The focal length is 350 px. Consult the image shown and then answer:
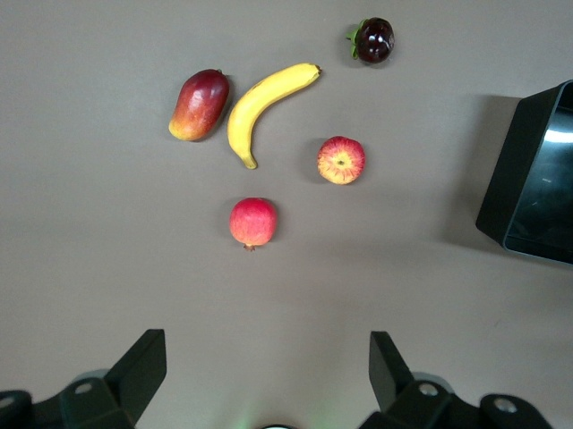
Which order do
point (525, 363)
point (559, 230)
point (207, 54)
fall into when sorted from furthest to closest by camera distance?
1. point (525, 363)
2. point (559, 230)
3. point (207, 54)

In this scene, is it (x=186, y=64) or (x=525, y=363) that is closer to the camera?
(x=186, y=64)

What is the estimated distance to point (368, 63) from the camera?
521 millimetres

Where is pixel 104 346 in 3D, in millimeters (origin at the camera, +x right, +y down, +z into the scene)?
(-362, 251, 673)

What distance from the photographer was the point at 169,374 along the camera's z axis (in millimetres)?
681

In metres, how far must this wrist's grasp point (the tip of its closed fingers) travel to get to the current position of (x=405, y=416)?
0.086

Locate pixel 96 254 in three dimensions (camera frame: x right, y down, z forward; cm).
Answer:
(-35.5, 6.6, 63.3)

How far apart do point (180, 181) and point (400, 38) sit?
427 millimetres

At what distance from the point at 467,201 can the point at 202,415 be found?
2.140 ft

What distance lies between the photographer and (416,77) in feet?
1.800

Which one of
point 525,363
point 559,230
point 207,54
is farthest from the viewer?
point 525,363

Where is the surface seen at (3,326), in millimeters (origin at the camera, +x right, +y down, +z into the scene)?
(-557, 211, 670)

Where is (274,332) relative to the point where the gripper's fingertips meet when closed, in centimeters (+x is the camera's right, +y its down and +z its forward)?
(-1.8, 15.2, 48.8)

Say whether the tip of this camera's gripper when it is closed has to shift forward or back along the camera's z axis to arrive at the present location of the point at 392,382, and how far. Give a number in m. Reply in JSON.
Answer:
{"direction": "back", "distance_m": 0.047}

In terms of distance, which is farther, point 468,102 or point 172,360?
point 172,360

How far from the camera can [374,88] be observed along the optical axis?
1.820 ft

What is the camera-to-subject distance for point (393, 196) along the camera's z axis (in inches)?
23.24

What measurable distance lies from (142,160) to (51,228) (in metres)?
0.218

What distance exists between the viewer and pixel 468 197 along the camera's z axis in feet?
1.925

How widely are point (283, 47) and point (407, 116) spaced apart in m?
0.228

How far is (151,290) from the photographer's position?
0.645 m

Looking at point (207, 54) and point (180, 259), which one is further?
point (180, 259)

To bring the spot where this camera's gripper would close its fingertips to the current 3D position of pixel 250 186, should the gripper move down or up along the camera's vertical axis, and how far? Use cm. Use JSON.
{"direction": "up", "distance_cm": 11.7}

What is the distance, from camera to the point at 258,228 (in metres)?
0.546

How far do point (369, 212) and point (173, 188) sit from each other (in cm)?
34.2

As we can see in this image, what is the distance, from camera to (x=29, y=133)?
58.9 cm

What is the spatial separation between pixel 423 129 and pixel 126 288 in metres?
0.597
